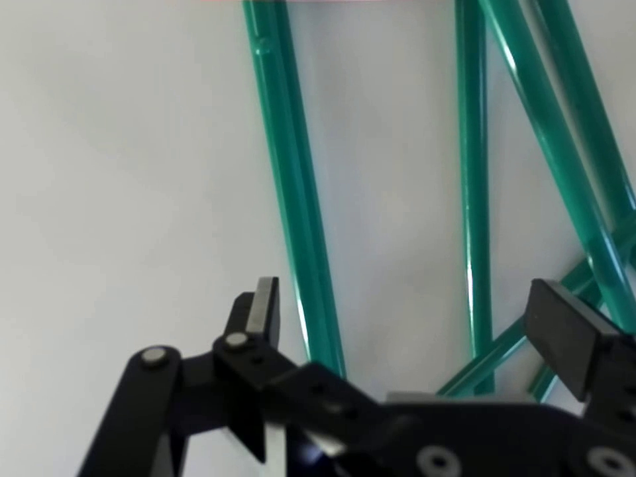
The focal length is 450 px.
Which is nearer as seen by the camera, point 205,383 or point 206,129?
point 205,383

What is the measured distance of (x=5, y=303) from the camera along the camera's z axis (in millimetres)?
191

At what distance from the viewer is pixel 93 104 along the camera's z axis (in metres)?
0.156

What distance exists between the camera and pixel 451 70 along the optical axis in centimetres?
15.1

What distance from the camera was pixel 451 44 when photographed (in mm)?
147

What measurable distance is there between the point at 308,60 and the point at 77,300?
0.136 metres

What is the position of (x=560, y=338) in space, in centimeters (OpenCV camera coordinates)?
(7.1, 2.9, 13.4)

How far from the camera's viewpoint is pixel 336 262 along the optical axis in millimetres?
179

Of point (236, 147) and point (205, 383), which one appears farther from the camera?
point (236, 147)

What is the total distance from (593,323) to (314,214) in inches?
3.54

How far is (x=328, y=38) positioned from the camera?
146mm

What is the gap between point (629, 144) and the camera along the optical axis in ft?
0.520

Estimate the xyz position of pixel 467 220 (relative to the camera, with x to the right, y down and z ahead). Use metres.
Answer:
(0.056, -0.007, 0.170)

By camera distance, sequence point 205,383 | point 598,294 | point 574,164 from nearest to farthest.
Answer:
point 205,383
point 574,164
point 598,294

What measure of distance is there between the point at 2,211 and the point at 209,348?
9.8 centimetres

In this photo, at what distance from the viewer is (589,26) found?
5.69 inches

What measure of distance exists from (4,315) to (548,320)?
0.699 ft

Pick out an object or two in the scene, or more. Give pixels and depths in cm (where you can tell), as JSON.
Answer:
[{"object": "white table", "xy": [92, 198], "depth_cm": 17.1}, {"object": "green hangers", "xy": [295, 198]}]
